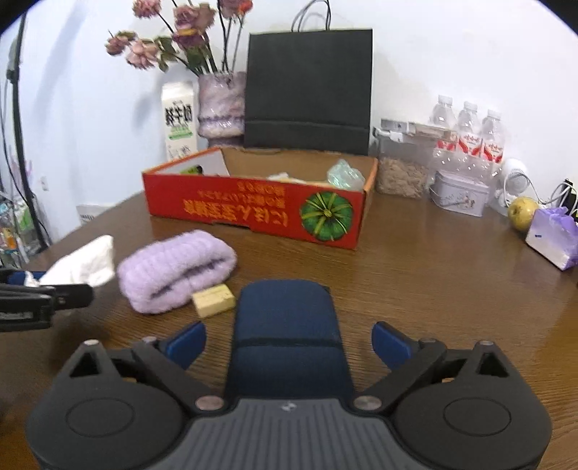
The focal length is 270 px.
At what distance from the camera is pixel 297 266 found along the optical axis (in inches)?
10.74

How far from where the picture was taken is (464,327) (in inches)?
7.69

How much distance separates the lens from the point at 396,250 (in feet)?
1.00

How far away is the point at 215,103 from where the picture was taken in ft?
1.55

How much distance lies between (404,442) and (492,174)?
62.5 cm

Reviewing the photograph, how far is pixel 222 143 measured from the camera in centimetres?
53.0

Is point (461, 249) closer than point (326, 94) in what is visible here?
Yes

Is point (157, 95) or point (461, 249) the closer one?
point (461, 249)

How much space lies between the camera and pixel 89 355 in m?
0.07

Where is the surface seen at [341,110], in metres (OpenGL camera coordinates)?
(0.092, 0.275, -0.430)

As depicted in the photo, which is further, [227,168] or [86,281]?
[227,168]

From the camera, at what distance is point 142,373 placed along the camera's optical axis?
73mm

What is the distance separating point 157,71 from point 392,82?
64.3 centimetres

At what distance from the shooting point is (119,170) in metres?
0.79

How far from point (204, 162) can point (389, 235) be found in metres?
0.37

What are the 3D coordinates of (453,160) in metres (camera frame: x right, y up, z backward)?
(0.343, 0.211, -0.462)

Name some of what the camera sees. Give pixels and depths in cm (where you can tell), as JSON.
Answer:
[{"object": "apple", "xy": [522, 213]}, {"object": "dark blue case", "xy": [287, 325]}, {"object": "tin", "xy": [459, 197], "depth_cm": 42.1}, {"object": "red cardboard box", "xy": [253, 210], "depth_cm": 31.7}, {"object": "lilac pouch", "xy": [553, 242]}]

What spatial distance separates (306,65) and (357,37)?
115 mm
